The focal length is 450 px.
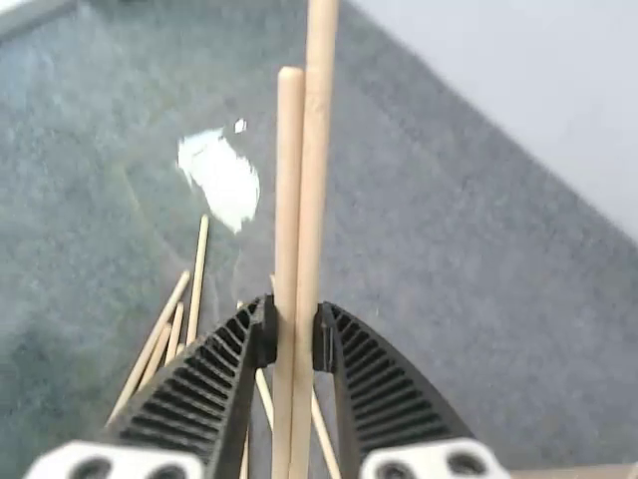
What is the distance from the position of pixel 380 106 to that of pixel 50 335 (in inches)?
13.39

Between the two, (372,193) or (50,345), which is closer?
(50,345)

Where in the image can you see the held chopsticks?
[317,150]

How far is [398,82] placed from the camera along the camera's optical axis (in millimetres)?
464

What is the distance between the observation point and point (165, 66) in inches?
16.98

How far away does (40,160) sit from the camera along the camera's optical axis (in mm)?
367

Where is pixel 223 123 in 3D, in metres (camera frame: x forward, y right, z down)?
(0.409, -0.095, -0.106)

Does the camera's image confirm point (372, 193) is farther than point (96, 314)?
Yes

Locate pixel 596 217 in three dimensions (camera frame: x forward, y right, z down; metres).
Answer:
(0.417, 0.248, -0.021)

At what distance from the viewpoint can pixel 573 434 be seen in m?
0.319

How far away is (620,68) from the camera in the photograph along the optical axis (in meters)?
0.337

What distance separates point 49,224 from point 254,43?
0.859 ft

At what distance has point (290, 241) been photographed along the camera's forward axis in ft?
0.402

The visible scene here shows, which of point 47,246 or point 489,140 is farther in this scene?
point 489,140

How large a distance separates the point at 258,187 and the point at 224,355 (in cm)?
28.6

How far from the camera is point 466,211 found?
0.400m

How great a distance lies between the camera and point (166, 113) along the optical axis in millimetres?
406

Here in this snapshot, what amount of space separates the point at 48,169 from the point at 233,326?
32.7 centimetres
